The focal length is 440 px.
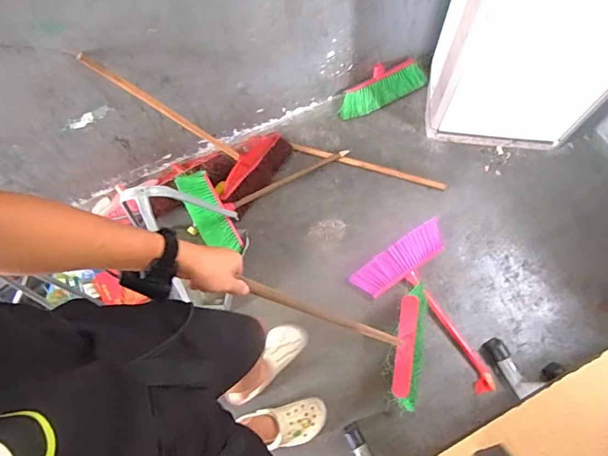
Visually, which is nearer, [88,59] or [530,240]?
[88,59]

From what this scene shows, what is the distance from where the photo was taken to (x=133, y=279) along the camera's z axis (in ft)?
1.91

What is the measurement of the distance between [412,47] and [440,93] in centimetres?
30.5

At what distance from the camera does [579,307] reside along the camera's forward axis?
4.738 feet

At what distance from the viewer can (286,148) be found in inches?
61.16

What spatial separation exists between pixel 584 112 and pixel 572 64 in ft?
0.80

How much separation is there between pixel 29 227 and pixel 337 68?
129.6cm

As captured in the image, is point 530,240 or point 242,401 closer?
point 242,401

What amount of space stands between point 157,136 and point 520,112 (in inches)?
47.97

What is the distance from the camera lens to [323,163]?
1.60 meters

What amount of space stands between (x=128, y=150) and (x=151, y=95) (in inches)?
9.27

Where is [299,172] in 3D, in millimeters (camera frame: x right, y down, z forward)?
(-17, -204, 1597)

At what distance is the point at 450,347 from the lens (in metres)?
1.41

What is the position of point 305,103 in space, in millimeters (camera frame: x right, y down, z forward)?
(7, -468, 1647)

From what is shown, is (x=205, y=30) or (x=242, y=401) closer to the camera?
(x=205, y=30)

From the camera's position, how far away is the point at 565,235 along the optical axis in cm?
153.2

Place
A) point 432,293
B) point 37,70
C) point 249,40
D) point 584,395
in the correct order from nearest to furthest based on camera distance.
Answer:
point 584,395
point 37,70
point 249,40
point 432,293

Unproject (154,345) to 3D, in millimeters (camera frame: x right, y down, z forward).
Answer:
(-187, 147, 554)

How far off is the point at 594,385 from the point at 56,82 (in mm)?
1351

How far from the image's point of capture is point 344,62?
1533 millimetres

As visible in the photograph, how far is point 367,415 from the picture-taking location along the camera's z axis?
1.34m

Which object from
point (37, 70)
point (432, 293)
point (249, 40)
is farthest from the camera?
point (432, 293)

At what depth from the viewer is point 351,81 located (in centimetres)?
163.3
